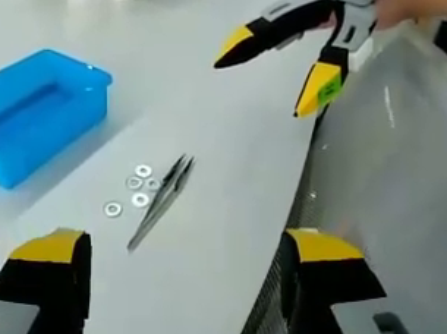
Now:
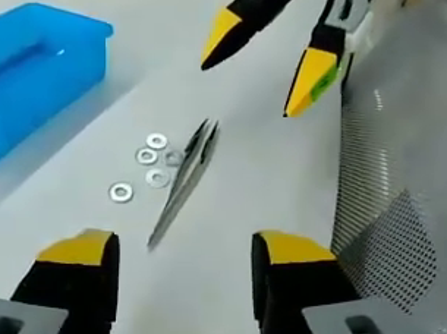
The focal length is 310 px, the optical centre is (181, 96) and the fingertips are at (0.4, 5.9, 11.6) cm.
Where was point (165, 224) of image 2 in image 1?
[141, 235]
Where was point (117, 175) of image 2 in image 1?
[111, 196]
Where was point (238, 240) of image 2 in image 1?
[207, 253]
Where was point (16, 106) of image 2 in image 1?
[35, 139]
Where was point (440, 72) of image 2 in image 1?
[402, 113]
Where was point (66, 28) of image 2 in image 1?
[75, 74]
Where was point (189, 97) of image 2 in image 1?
[176, 133]
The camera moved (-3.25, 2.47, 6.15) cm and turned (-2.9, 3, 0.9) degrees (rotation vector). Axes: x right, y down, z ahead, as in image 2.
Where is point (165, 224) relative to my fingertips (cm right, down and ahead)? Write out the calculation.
Same point in image 1: (141, 235)
Lens distortion: large, but it mostly cancels out here
Without the rotation = (141, 235) rotated by (2.9, -3, -0.9) degrees = (127, 218)
Shift in x = 127 - 165 = -38 px
Pixels from centre = 127 - 181 = -54 px
Depth = (focal length × move right - pixels from centre × move ahead) / shift = (310 × (-3.25) - (-54) × 6.15) / (-38) = (-1007.5 - (-332.1)) / (-38) = -675.4 / (-38) = 17.8 cm
Right of the camera ≈ -1.0 cm
Down from the camera ≈ 7.8 cm
From the fingertips = (right, down, depth) - fingertips = (-1.0, 7.8, 17.8) - (0.4, 5.9, 11.6) = (-1.4, 1.9, 6.2) cm
Would closing now pinch that exact spot? no
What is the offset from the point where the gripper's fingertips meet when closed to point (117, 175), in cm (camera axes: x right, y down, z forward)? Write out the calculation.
Same point in image 1: (111, 196)
Lens distortion: too large to triangulate
Depth ≈ 20.2 cm
Right of the camera ≈ -4.3 cm
Down from the camera ≈ 5.3 cm
From the fingertips = (right, down, depth) - fingertips = (-4.3, 5.3, 20.2) - (0.4, 5.9, 11.6) = (-4.7, -0.6, 8.6) cm
Would closing now pinch that exact spot? no
